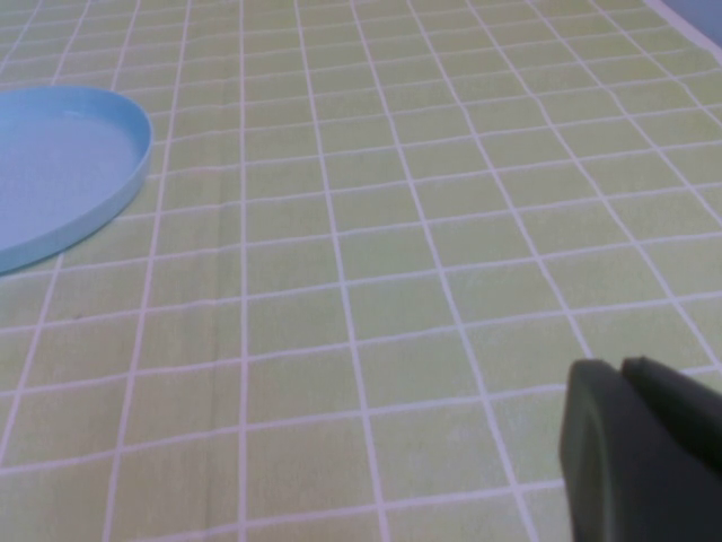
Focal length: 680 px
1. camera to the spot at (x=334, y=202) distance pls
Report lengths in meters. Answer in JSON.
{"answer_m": 0.391}
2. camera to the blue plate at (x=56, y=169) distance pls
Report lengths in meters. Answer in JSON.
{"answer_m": 0.435}
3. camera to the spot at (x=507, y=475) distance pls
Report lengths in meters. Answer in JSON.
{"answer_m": 0.255}
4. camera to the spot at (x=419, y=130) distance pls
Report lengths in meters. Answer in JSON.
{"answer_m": 0.444}
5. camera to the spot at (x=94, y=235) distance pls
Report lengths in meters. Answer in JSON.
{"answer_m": 0.381}
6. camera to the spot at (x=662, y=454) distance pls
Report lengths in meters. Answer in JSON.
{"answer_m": 0.087}
